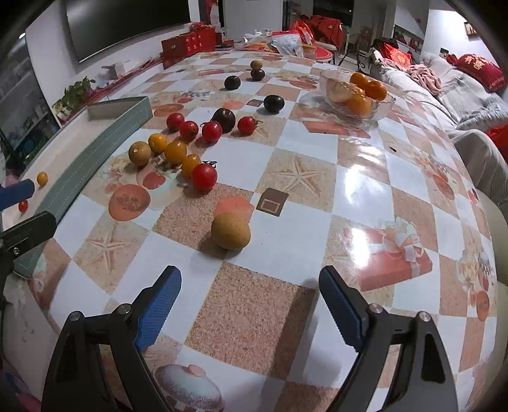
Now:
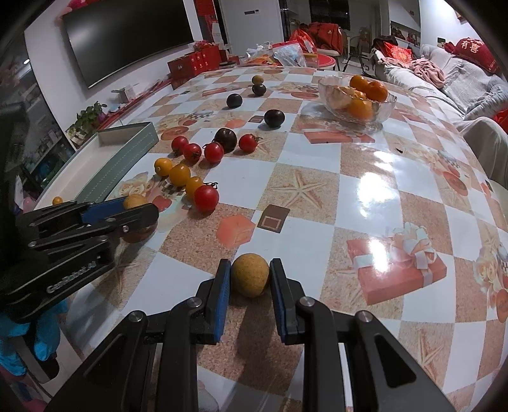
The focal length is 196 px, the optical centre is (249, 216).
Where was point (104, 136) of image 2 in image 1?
[95, 110]
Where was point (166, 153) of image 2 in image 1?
[160, 129]
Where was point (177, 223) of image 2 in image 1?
[171, 201]
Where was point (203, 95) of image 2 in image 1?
[199, 75]
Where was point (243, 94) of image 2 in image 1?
[241, 77]
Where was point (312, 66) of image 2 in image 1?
[309, 57]
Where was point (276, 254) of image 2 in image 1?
[275, 237]
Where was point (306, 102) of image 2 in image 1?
[304, 92]
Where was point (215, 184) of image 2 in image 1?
[214, 163]
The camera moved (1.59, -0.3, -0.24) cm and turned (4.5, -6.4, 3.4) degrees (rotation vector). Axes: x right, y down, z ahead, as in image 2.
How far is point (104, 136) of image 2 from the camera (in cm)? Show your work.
Same point in image 1: (95, 110)
Lens distortion: too large to triangulate
Estimated depth ≈ 30.3 cm
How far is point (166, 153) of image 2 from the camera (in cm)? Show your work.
Same point in image 1: (160, 129)
Lens distortion: too large to triangulate
Estimated depth ≈ 23.8 cm
